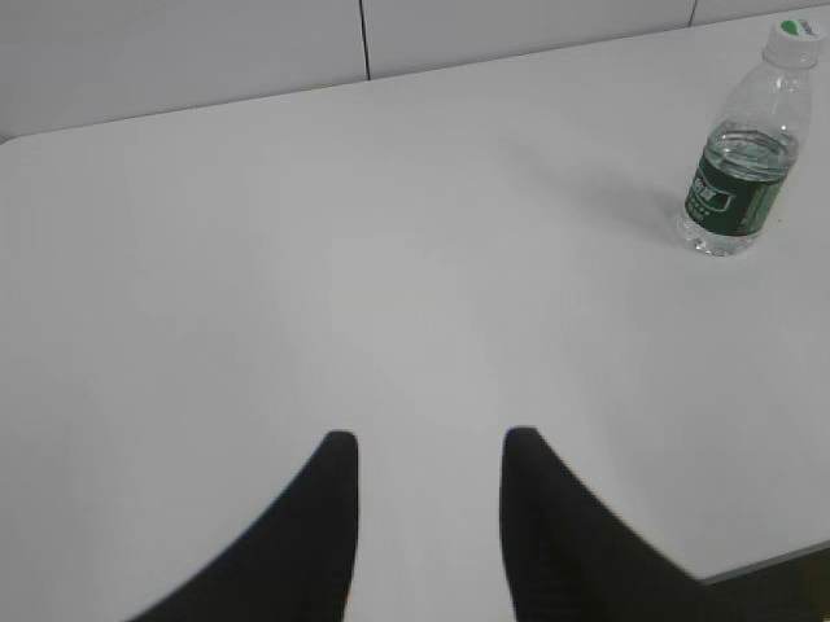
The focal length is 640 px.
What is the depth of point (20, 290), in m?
0.515
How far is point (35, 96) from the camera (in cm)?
63.9
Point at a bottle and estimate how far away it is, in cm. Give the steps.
Location: (745, 153)
Endpoints: (720, 118), (797, 157)
Size in pixels = sqrt((797 - 720)^2 + (157 - 118)^2) = 86 px
Physical size ≈ 5.7 cm
Depth = focal length * physical size / size in pixels = 640 * 5.7 / 86 = 42.4 cm
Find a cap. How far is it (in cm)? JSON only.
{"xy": [793, 34], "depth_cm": 39.9}
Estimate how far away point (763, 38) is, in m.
0.737
